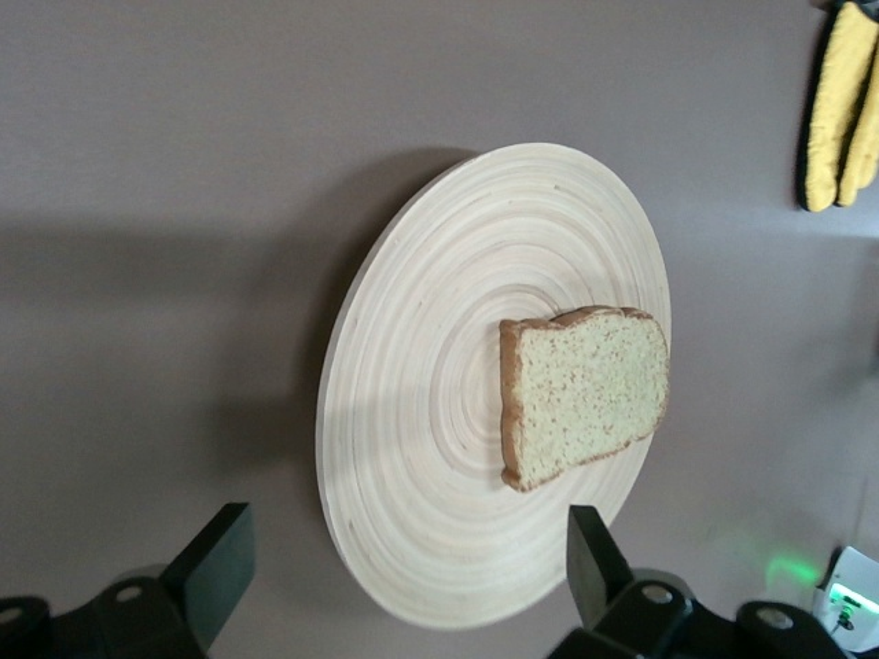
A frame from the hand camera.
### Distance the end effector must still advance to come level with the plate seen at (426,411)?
0.155 m.

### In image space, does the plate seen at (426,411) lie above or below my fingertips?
Above.

